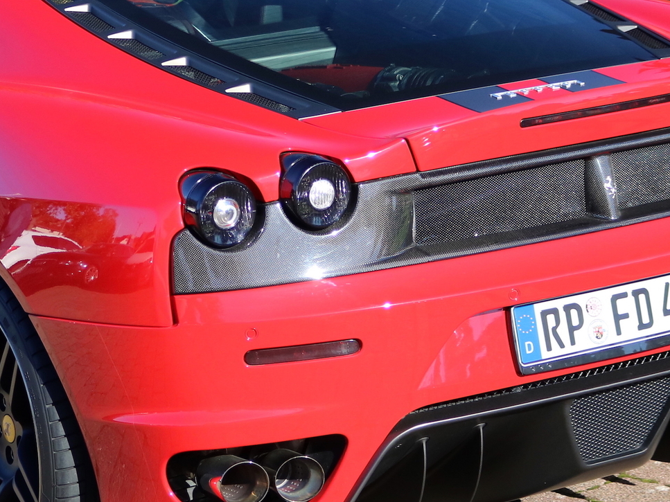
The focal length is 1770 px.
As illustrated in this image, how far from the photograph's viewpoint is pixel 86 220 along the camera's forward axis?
140 inches

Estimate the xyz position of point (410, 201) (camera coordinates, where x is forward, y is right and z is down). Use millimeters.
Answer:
(3550, 149, -98)

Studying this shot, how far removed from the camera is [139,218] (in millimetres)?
3481

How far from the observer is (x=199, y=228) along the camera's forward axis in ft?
11.2

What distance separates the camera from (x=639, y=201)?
3790mm

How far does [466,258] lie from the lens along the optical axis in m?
3.57

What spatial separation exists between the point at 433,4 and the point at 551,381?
1162mm

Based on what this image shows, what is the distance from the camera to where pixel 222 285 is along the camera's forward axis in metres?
3.44

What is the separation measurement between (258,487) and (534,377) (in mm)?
609

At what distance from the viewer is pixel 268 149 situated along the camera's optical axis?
11.5ft

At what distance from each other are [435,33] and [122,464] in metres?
1.33

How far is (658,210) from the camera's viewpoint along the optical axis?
3.81m

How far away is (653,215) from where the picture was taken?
12.4 feet

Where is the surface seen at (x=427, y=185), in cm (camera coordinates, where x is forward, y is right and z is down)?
(355, 18, -13)

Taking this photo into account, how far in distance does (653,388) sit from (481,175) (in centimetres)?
61

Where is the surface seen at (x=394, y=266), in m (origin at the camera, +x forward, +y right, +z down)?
(3.51, 0.12, 0.03)

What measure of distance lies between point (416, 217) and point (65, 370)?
779 millimetres

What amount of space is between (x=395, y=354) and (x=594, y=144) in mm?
637
